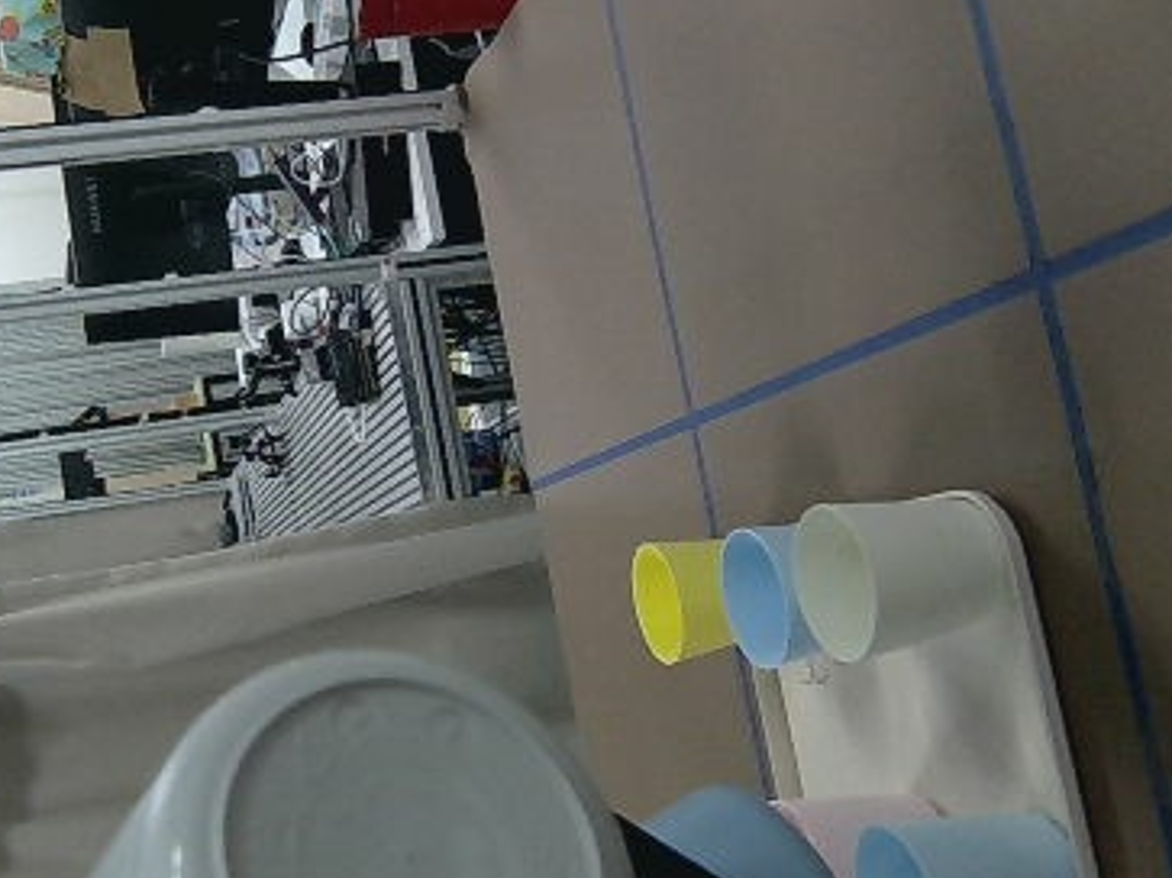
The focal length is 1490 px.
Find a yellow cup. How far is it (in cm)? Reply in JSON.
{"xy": [679, 608], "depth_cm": 91.4}
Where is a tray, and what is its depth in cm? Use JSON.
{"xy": [954, 721], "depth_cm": 78.3}
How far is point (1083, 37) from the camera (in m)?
0.620
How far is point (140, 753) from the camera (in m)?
1.927
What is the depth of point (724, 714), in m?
1.079
